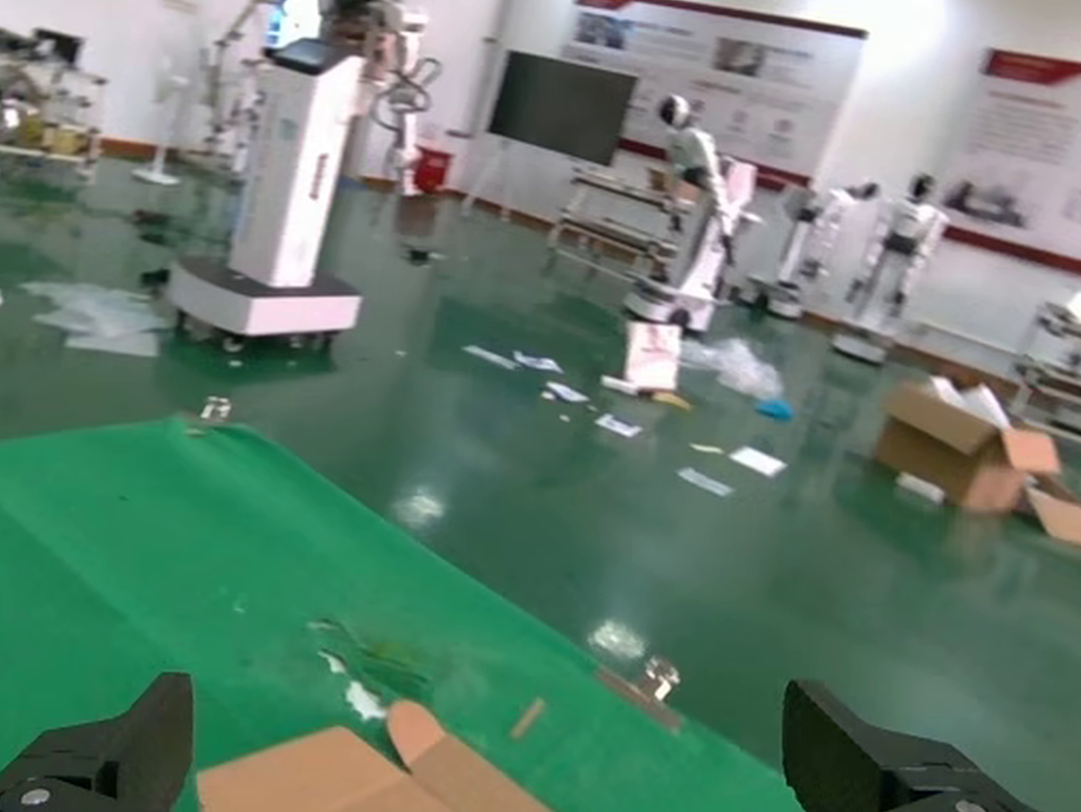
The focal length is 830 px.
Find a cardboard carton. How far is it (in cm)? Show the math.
Pixel: (931, 442)
Edges: (947, 498), (980, 417)
Apparent span = √((980 - 947)² + (498 - 417)²) = 87 px
True span ≈ 38.6 cm
Distance = focal length · true span / apparent span = 830 · 38.6 / 87 = 368.3 cm
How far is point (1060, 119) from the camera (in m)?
5.694
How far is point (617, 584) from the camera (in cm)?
239.5
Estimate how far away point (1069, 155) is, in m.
5.674
